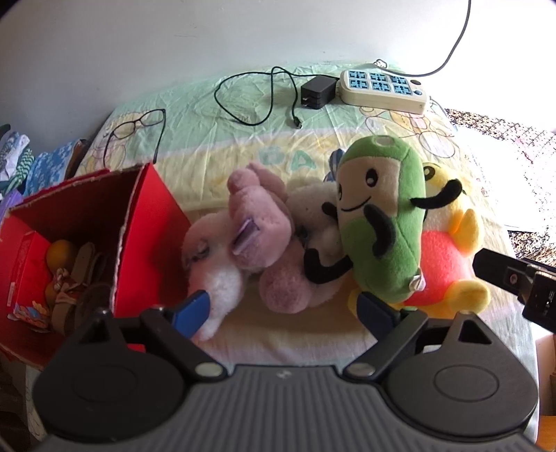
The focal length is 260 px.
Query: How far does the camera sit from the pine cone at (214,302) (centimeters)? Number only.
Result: Pine cone not found.
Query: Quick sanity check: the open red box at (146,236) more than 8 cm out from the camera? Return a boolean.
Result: True
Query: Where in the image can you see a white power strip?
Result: (382,87)
